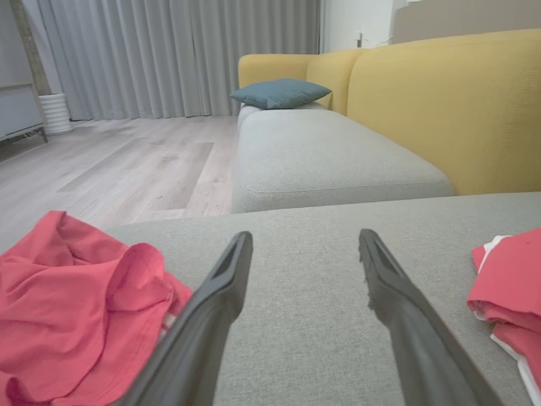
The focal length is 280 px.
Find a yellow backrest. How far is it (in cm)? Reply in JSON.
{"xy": [495, 100], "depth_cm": 61.1}
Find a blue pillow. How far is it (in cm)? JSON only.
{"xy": [282, 93], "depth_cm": 160.2}
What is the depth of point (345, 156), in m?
0.736
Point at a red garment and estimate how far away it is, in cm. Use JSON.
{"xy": [52, 325], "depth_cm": 21.6}
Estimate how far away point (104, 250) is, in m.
0.284
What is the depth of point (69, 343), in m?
0.213
